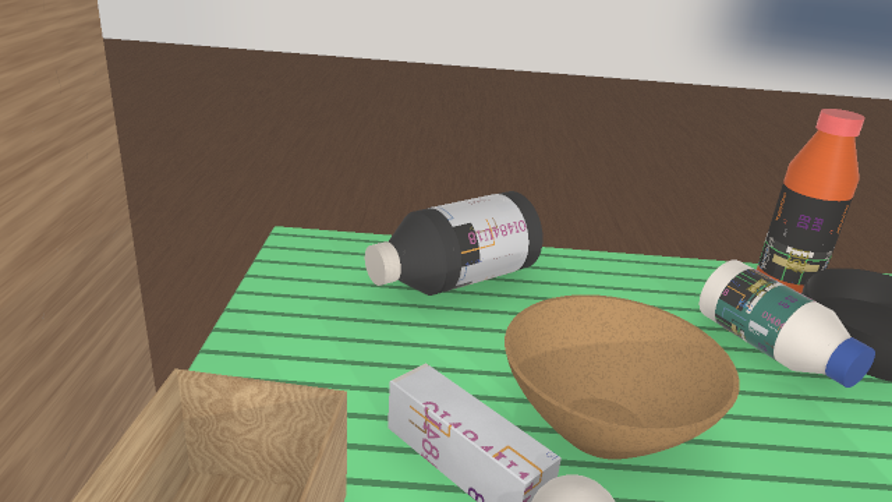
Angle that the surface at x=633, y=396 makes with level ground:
47°
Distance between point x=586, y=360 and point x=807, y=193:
24.1 cm
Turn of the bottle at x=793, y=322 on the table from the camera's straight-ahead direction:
32°
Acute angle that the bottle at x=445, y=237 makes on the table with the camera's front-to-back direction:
53°
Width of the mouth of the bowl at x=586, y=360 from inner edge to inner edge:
12.3 cm
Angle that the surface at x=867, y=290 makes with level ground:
82°
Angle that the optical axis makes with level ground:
27°
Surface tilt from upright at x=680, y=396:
38°
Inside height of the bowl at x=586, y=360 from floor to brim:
5.2 cm
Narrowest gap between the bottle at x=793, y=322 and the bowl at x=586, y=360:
8.6 cm
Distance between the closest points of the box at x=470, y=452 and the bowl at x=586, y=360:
1.5 cm
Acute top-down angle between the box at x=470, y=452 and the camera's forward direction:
46°
